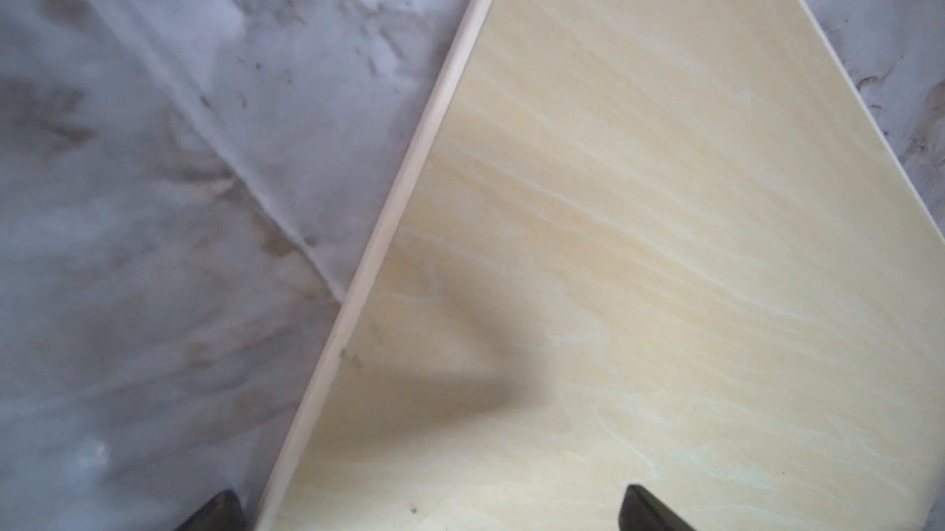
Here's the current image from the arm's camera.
the large pale board at (672,301) forward distance from tips along the tool axis: 0.063 meters.
lateral correction for the large pale board at (672,301): Right.
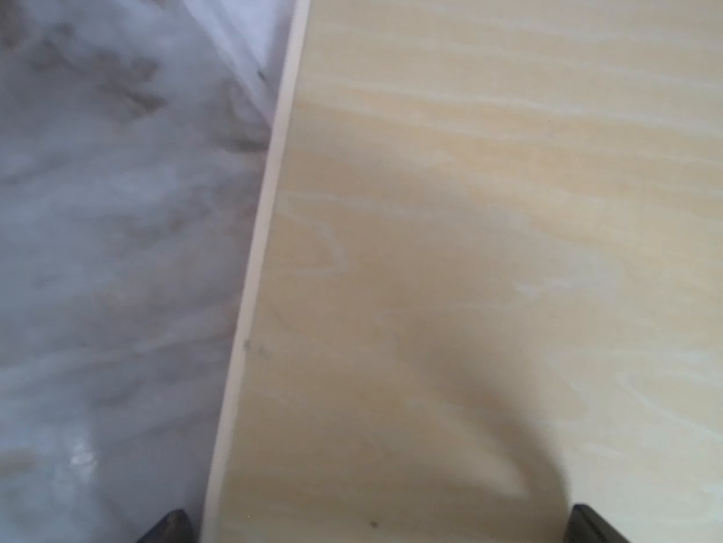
the large pale board at (602,270) forward distance from tips along the tool axis: 0.025 meters.
lateral correction for the large pale board at (602,270): Right.
